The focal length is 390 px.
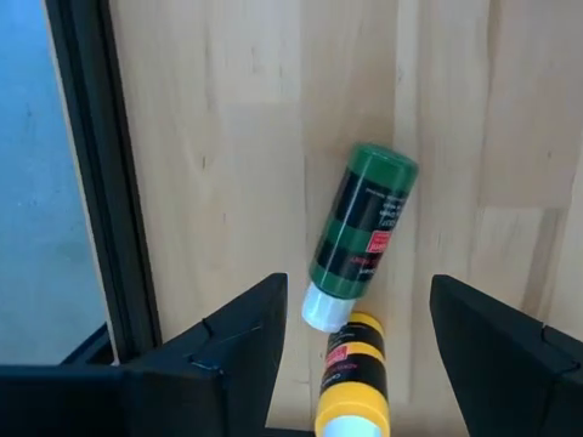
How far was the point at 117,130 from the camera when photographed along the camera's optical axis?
22.2 cm

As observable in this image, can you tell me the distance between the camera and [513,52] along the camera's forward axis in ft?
0.591

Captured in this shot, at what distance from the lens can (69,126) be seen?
0.217 metres

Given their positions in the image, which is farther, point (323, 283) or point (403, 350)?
point (403, 350)

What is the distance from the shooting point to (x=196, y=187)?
0.231 meters

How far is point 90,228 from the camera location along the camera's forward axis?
9.35 inches

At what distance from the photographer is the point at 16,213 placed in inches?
50.49

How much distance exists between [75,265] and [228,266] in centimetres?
124.4

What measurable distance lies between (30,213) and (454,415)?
54.31 inches

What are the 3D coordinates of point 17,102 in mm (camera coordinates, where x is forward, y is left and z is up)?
(1168, 771, 328)

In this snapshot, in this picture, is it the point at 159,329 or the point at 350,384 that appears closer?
the point at 350,384

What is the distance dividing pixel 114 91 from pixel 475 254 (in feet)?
0.711

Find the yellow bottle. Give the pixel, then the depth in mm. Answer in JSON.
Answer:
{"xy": [351, 382], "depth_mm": 179}

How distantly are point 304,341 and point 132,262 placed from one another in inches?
4.54

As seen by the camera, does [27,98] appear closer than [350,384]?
No

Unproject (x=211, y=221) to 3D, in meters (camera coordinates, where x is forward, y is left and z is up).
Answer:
(0.236, 0.046, -0.002)

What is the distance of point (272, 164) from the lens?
219 mm

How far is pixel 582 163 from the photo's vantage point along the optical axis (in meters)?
0.188

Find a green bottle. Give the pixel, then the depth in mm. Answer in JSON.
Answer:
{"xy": [357, 231], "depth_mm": 188}
